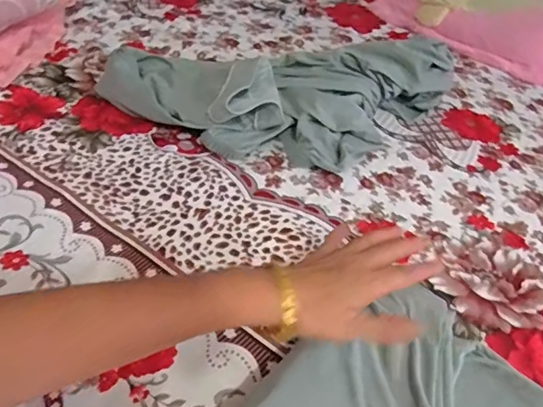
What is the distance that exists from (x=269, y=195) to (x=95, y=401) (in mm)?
280

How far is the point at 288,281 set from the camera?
34.7 centimetres

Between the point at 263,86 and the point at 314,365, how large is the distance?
14.30 inches

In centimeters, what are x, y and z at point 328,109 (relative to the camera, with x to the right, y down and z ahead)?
(6.9, -11.5, 59.7)

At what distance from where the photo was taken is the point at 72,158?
1.878 feet

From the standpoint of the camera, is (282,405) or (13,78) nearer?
(282,405)

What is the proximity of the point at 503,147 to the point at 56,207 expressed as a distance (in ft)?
1.880

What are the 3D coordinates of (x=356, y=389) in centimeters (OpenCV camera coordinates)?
(6.4, 14.1, 37.0)

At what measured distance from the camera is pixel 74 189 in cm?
54.2

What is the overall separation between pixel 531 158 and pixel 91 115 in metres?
0.585

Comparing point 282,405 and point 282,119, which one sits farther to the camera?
point 282,119

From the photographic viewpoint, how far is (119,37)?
777 millimetres

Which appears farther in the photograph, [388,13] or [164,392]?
[388,13]

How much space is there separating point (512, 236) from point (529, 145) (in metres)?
0.184

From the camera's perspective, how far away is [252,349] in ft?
1.400

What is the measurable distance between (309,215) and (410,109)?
0.863 ft

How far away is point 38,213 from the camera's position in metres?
0.508

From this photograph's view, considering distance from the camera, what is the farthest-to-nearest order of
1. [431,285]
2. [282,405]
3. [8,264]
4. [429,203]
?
[429,203]
[431,285]
[8,264]
[282,405]

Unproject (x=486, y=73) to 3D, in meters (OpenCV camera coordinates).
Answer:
(0.352, -0.213, 0.803)

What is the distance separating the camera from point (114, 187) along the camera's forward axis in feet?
1.792

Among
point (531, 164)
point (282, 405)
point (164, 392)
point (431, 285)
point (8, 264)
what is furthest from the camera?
point (531, 164)

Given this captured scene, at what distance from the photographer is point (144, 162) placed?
581 mm

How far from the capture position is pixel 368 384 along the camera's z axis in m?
0.375
